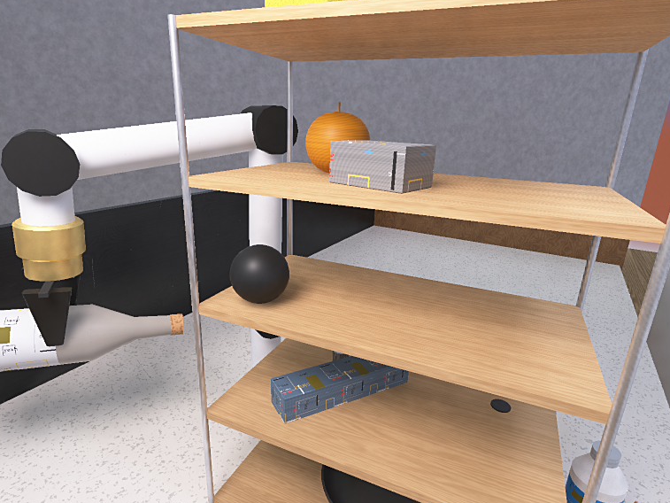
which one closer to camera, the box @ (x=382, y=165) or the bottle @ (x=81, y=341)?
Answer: the box
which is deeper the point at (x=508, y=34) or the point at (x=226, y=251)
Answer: the point at (x=226, y=251)
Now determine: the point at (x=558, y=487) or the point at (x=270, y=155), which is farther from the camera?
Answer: the point at (x=270, y=155)
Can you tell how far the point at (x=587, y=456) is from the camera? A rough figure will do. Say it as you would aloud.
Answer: five hundred five millimetres
